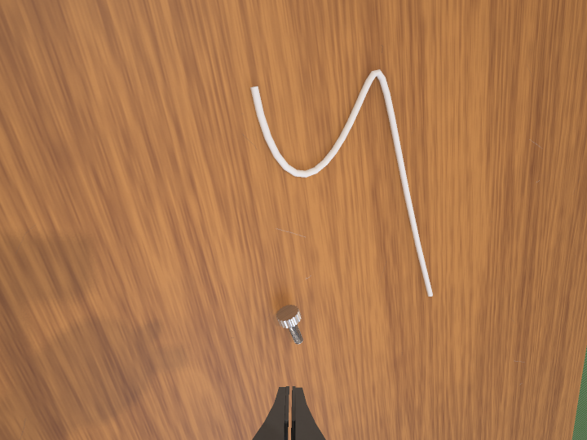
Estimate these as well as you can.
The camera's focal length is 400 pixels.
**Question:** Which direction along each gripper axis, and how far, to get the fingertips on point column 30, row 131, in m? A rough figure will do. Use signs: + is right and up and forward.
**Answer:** -0.18, 0.09, 0.16

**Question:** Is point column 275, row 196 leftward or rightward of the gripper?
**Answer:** left

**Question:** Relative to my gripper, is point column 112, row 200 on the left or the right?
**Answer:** left

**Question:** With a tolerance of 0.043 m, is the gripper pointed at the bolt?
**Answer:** No.

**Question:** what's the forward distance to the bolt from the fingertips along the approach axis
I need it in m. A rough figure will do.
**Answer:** 0.25

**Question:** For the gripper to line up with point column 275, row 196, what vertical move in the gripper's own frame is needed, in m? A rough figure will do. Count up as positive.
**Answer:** 0.03

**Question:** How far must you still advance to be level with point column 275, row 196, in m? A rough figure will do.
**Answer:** 0.25

